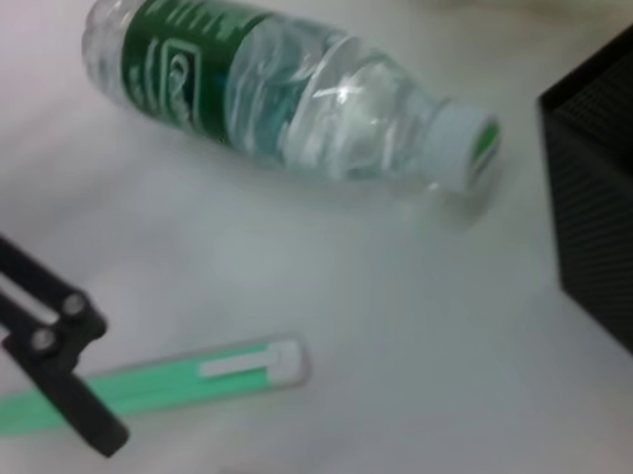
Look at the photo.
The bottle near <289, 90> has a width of 5.7 cm.
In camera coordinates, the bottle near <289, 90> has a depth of 28.5 cm.
